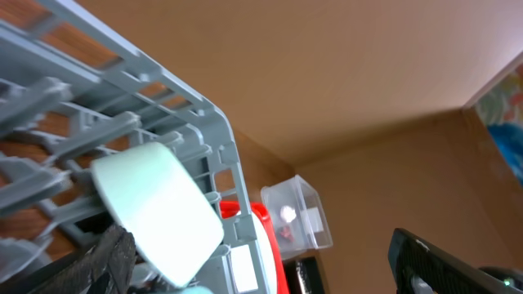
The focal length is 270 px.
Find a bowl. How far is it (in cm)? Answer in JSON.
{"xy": [155, 207], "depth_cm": 16.1}
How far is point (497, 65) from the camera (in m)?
0.713
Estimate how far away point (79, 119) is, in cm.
23.4
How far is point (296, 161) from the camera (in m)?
1.143
